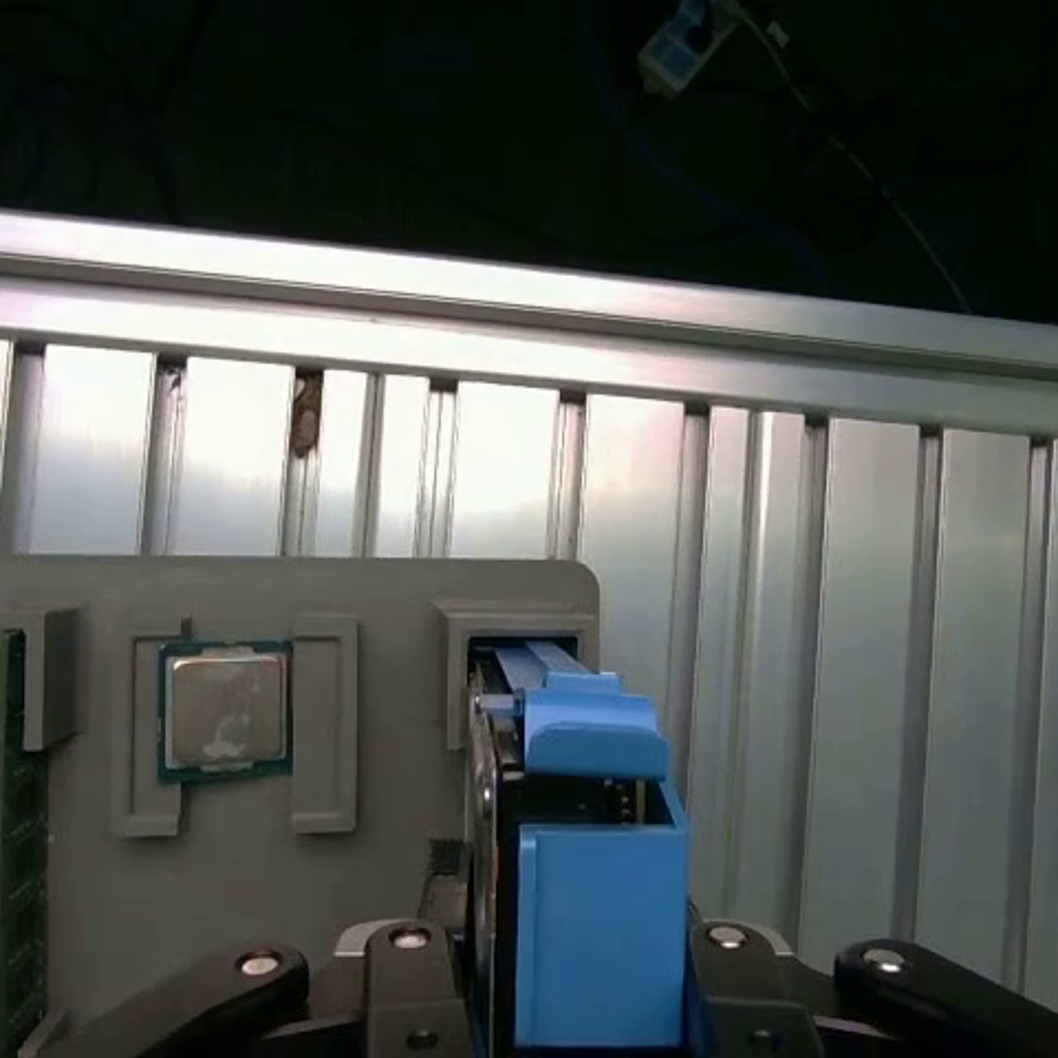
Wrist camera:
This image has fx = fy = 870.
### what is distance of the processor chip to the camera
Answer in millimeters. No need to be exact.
Roughly 237 millimetres

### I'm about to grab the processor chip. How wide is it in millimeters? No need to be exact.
Roughly 32 millimetres

